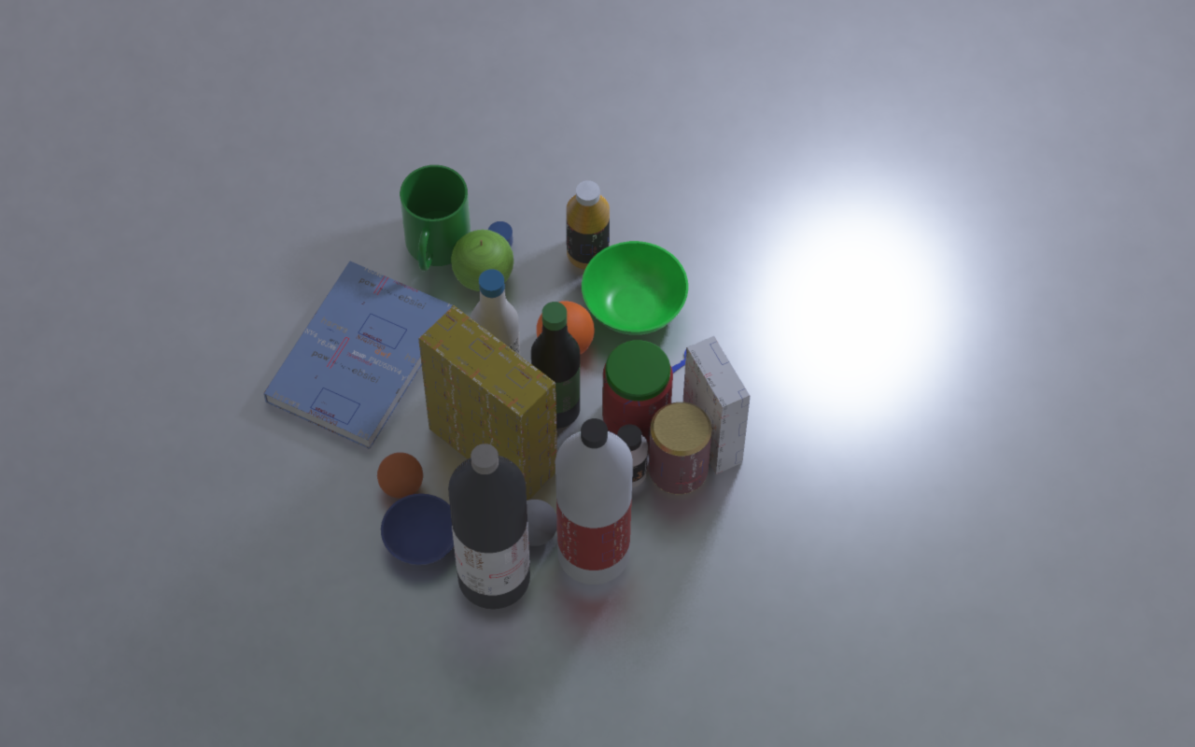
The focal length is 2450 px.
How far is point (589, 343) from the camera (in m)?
3.10
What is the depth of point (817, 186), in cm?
325.7
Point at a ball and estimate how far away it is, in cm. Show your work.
Position in the image: (400, 474)
Endpoints: (400, 452), (400, 498)
Size in the image = 498 - 452 = 46 px
Real size ~ 5.6 cm
Distance = focal length * real size / size in the image = 2450 * 5.6 / 46 = 298.3 cm
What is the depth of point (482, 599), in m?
2.93
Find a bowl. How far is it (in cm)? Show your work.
Position in the image: (635, 287)
Endpoints: (582, 288), (687, 288)
Size in the image = 687 - 582 = 105 px
Real size ~ 13.5 cm
Distance = focal length * real size / size in the image = 2450 * 13.5 / 105 = 315.0 cm
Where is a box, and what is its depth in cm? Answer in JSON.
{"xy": [488, 397], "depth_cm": 285.2}
